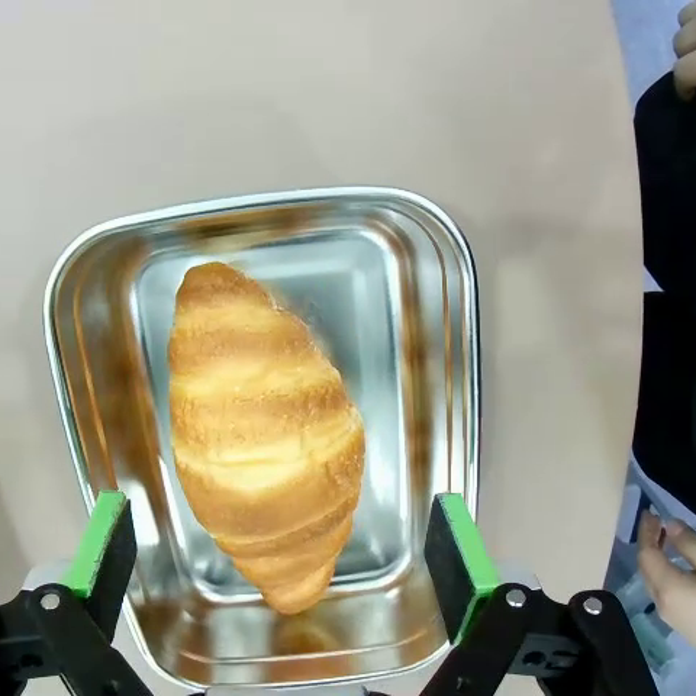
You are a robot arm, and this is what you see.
1. How wide does the golden croissant measure? I need it in cm.
~7cm.
2. How far does the golden croissant lie from the point of view of this shot? I need it in cm.
~16cm.
